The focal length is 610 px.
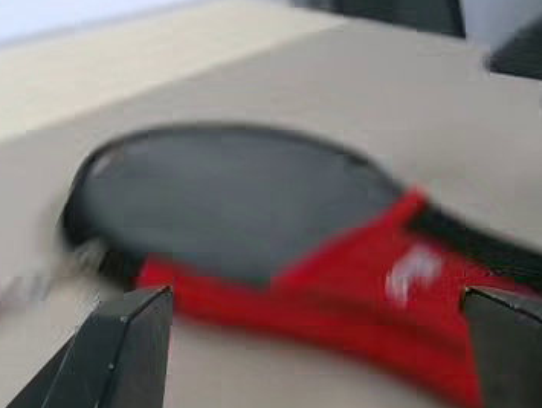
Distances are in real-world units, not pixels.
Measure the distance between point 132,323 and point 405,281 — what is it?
0.596ft

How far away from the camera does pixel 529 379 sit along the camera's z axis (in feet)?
0.262

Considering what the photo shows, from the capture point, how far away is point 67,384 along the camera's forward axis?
0.067 m

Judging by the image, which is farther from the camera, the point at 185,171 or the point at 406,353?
the point at 185,171

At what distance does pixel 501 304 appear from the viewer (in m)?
0.092

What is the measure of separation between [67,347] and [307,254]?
0.197 meters

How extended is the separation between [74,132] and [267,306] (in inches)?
9.17

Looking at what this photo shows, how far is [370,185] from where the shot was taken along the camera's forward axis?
0.333 meters

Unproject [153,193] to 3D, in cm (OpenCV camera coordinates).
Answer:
(-5.9, -0.5, 30.9)

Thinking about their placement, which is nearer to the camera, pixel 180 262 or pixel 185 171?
pixel 180 262

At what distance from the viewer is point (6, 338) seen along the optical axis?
0.770 feet

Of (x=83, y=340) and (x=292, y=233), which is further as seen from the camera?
(x=292, y=233)

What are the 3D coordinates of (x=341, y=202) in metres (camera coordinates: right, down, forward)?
(0.036, 0.000, 0.315)

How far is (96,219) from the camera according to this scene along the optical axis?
28.9 cm

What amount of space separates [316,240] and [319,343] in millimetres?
58

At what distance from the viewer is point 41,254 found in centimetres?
28.3

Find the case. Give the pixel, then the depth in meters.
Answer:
(316, 254), 0.262 meters

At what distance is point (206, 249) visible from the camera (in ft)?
0.871
